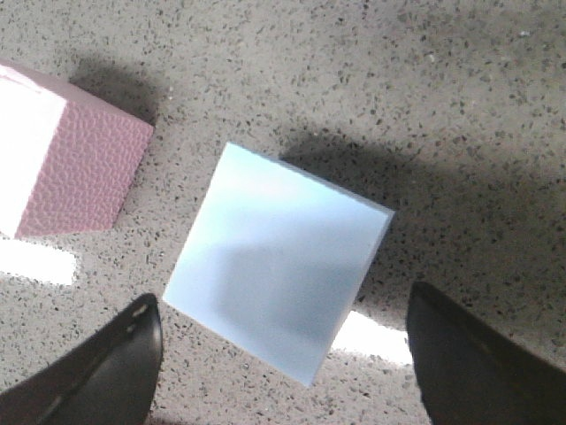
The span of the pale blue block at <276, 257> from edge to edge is six centimetres.
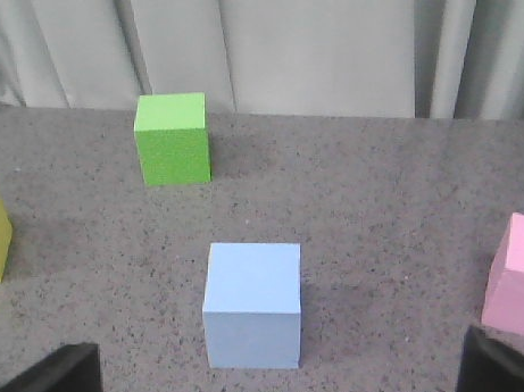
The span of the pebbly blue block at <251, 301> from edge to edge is six centimetres.
